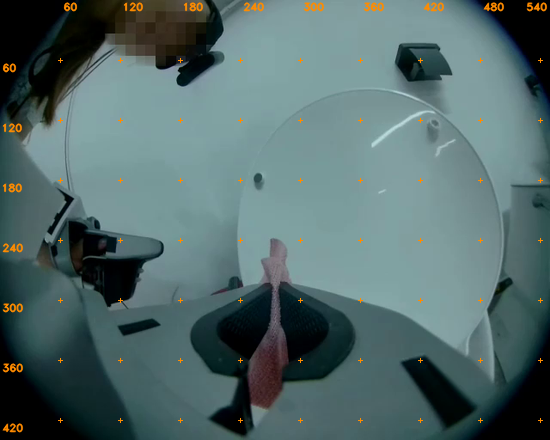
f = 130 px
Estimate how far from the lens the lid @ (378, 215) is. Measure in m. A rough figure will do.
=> It's roughly 0.12 m from the lens.
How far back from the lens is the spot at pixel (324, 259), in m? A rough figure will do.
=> Depth: 0.15 m.
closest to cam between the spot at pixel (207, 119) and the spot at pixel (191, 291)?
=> The spot at pixel (191, 291) is closer.
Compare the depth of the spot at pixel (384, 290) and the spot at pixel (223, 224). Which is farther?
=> The more distant is the spot at pixel (223, 224).
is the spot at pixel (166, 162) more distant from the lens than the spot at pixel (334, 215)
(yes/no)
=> yes
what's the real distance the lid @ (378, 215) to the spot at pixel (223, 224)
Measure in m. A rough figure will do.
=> Straight line: 0.80 m.
